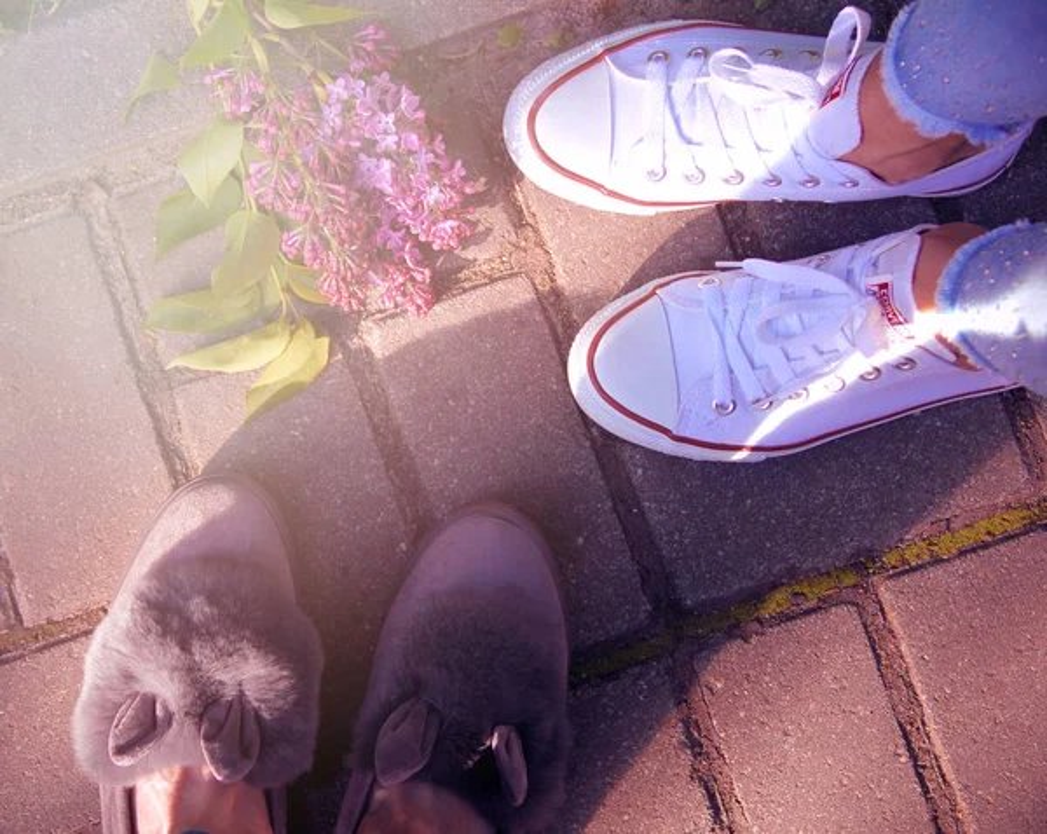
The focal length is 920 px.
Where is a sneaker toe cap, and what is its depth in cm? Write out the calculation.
Location: (639, 365)
Edge pixels: (629, 311), (653, 423)
Size in pixels = sqrt((653 - 629)**2 + (423 - 311)**2) = 115 px
True size ~ 6.6 cm
Depth = focal length * true size / size in pixels = 920 * 6.6 / 115 = 52.8 cm
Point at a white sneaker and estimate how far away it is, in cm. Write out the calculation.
Location: (770, 356)
Edge pixels: (571, 377), (1007, 381)
Size in pixels = sqrt((1007 - 571)**2 + (381 - 377)**2) = 436 px
True size ~ 24.7 cm
Depth = focal length * true size / size in pixels = 920 * 24.7 / 436 = 52.1 cm
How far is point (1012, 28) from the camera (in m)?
0.411
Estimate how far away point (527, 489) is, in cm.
55.8
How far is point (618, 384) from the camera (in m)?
0.530
